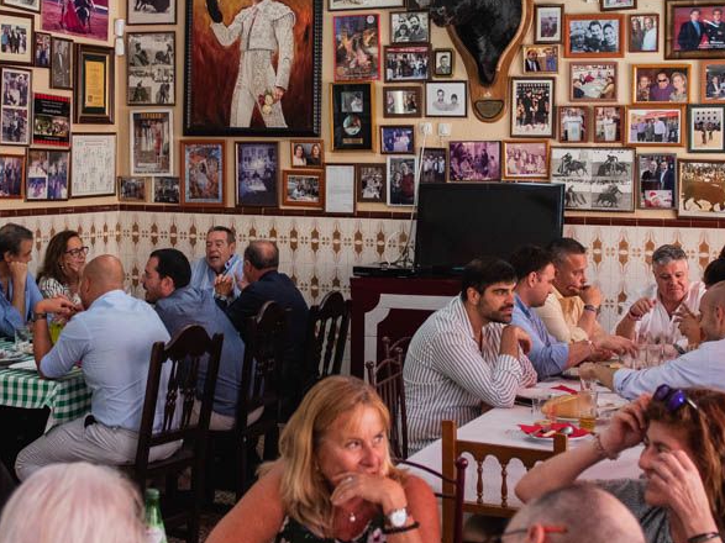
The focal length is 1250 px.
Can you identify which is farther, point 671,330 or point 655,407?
point 671,330

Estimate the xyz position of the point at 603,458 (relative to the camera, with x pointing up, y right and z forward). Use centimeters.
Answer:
(-49, 64, 338)

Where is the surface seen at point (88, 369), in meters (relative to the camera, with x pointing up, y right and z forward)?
(-0.44, -1.24, 5.64)

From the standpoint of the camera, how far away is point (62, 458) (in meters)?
5.69

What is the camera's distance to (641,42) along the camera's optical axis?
8205 mm

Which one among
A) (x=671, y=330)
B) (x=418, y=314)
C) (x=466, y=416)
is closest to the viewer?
(x=466, y=416)

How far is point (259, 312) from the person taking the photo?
21.4 ft

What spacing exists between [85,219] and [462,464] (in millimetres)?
6040

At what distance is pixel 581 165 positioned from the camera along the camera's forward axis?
27.7ft

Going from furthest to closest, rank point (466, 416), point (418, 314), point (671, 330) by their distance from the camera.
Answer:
point (418, 314) → point (671, 330) → point (466, 416)

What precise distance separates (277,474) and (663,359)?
2.99m

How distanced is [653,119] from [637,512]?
5.60 metres

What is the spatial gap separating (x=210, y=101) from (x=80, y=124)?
98 centimetres

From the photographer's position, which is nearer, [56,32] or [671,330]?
[671,330]

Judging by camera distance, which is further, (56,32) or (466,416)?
(56,32)

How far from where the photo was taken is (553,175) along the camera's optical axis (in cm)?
851

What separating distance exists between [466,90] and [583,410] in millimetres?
4117

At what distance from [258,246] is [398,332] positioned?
1.11 meters

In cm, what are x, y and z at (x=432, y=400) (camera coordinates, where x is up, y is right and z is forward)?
(-54, 29, 533)

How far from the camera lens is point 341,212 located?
9.09 m

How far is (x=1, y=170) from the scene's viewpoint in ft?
27.4

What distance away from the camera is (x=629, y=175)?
328 inches

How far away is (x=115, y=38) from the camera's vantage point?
9.43 m
